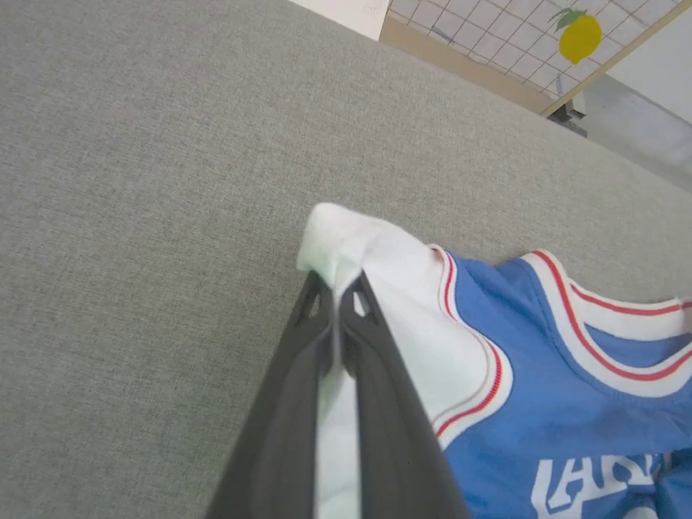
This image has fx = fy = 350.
The depth of the point at (210,476) is 152 millimeters.
The point at (184,20) is at a depth of 216 millimeters.
Along the camera's viewing axis, the point at (392,21) is 715 millimeters out.
